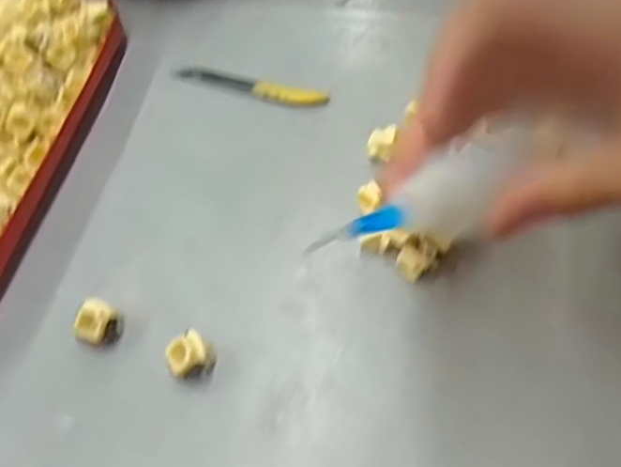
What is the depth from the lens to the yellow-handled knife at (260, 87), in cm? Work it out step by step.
Edge pixels: (173, 73), (327, 104)
Physical span across the line of sight ≈ 8.0 cm
Span in pixels = sqrt((327 - 173)^2 + (104 - 73)^2) = 157 px
Focal length ≈ 630 px
Depth = focal length * physical span / span in pixels = 630 * 8.0 / 157 = 32.1 cm
